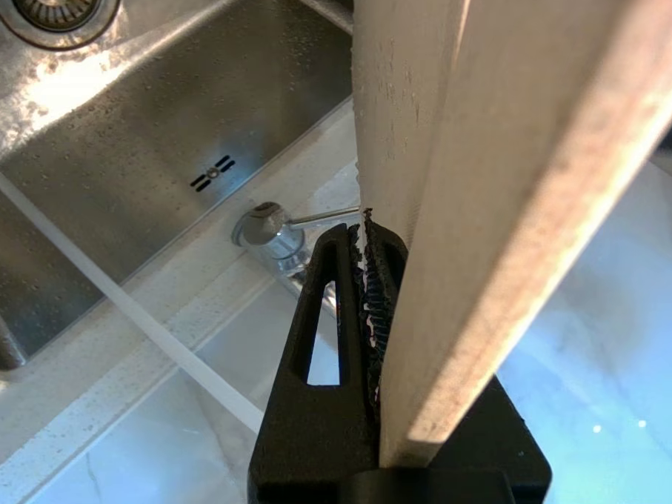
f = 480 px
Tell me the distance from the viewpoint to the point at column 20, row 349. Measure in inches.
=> 15.9 inches
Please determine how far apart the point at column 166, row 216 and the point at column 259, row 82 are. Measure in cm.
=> 18.3 centimeters
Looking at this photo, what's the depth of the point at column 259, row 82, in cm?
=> 52.1 centimeters
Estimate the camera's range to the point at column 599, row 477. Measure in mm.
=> 457 millimeters
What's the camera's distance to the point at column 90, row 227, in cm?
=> 45.1 centimeters
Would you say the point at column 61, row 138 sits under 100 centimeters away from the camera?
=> yes
